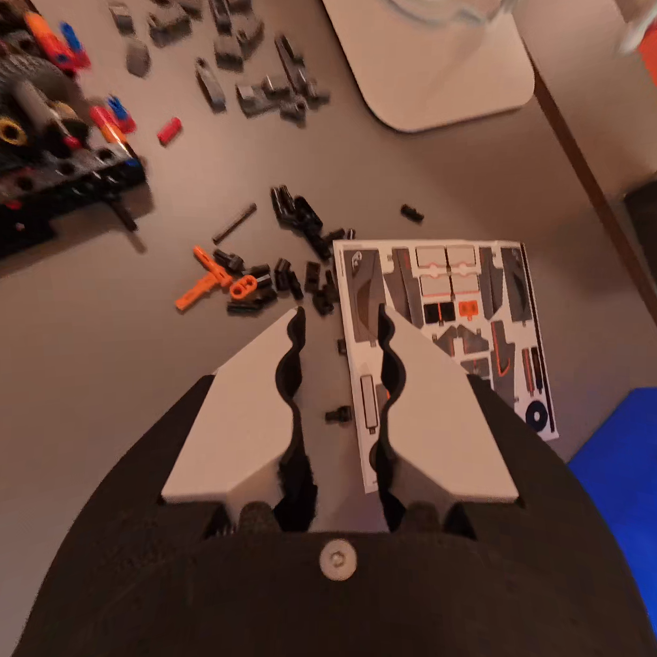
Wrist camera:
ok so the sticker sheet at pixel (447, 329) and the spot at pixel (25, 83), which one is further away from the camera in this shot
sticker sheet at pixel (447, 329)

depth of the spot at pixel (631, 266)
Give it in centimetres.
28

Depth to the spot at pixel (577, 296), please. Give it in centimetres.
26

